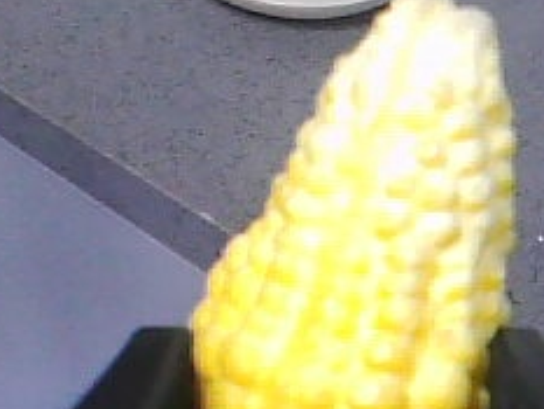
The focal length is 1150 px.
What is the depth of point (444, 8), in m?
0.117
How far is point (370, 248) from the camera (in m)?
0.105
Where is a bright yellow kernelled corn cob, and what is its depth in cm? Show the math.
Position in the image: (349, 314)
Edge pixels: (198, 352), (485, 362)
Apparent size = sqrt((485 - 198)^2 + (362 - 352)^2) = 287 px
Actual size: about 2.7 cm
Depth = focal length * actual size / apparent size = 1150 * 2.7 / 287 = 10.8 cm
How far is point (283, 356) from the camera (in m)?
0.103
